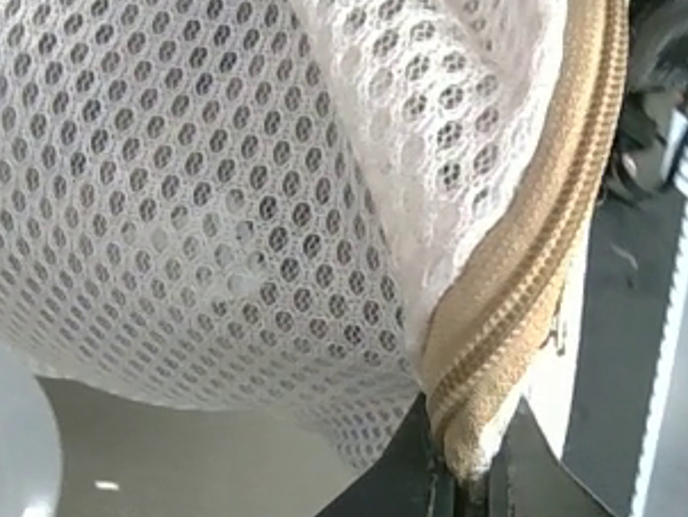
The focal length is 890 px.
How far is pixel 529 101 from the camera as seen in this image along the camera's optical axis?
10.2 cm

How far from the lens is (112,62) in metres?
0.14

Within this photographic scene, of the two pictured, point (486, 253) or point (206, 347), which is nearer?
point (486, 253)

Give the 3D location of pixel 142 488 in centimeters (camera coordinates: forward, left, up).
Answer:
(32.7, 7.1, -8.3)

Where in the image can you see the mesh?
(137, 89)

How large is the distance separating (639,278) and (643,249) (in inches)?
0.67

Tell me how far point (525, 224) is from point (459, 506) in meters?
0.03

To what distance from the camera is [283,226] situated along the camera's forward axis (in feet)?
0.41

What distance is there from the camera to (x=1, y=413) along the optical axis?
205mm

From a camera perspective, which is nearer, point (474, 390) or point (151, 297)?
point (474, 390)

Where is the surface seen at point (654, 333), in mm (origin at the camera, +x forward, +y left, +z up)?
(484, -176, -42)

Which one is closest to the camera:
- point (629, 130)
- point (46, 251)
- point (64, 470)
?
point (46, 251)

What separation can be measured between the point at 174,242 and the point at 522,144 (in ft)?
0.19

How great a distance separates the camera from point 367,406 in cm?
13.3

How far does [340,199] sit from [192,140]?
2.6 centimetres

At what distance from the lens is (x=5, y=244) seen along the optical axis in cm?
15.1

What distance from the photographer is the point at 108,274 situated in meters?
0.14

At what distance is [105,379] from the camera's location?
15.8 cm
